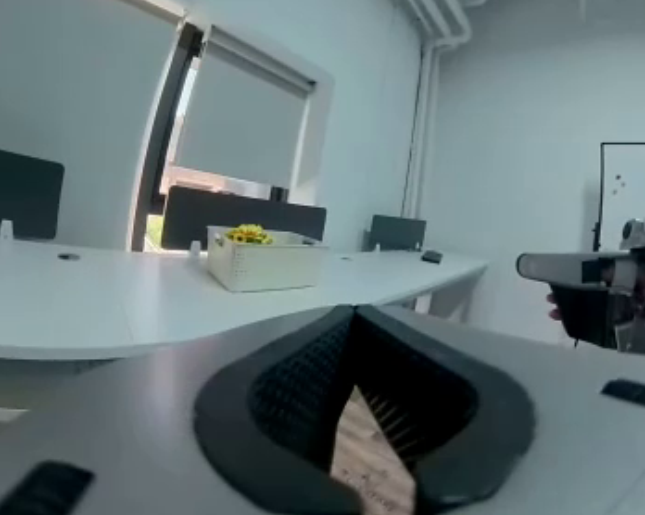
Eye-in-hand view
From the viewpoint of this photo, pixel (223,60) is 41.9 inches away.
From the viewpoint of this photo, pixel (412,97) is 79.2 inches away.
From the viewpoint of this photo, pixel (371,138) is 67.7 inches away.
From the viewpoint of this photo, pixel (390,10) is 60.4 inches away.
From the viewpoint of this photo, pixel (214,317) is 24.1 inches away.
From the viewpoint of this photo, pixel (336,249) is 67.6 inches away.
